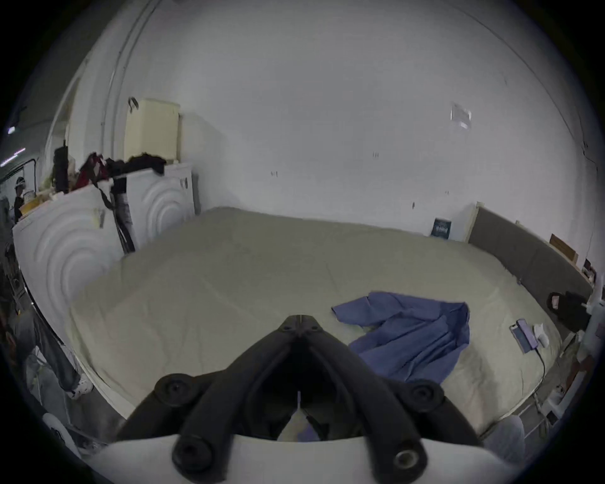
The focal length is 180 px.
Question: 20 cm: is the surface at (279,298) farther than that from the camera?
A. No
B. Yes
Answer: B

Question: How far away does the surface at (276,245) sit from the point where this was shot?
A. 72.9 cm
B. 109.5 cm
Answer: A

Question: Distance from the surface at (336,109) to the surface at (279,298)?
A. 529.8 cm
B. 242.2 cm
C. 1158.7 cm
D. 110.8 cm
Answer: D

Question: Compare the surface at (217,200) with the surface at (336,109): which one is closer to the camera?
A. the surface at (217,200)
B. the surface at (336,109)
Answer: B

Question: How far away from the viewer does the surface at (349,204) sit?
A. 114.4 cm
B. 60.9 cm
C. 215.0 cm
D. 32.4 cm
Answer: A

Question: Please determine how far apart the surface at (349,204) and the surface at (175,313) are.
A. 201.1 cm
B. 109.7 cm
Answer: B

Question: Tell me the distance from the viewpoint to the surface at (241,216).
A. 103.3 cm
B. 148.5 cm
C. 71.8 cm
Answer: A

